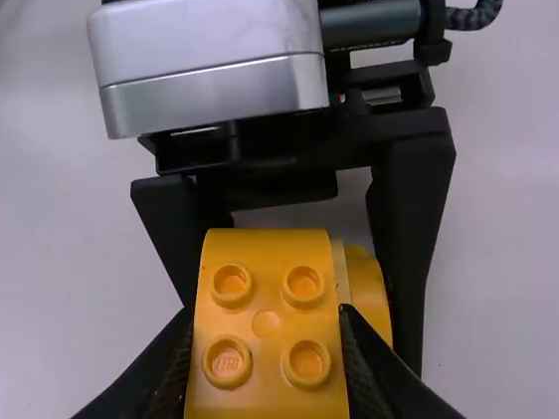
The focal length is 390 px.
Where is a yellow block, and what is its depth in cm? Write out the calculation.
Location: (267, 359)
Edges: (194, 323), (337, 323)
Size in the image = 337 - 194 = 143 px
Physical size: about 3.1 cm
Distance from the camera = focal length * physical size / size in the image = 390 * 3.1 / 143 = 8.5 cm
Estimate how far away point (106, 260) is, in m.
0.191
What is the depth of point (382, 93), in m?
0.129
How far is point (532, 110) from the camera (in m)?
0.208
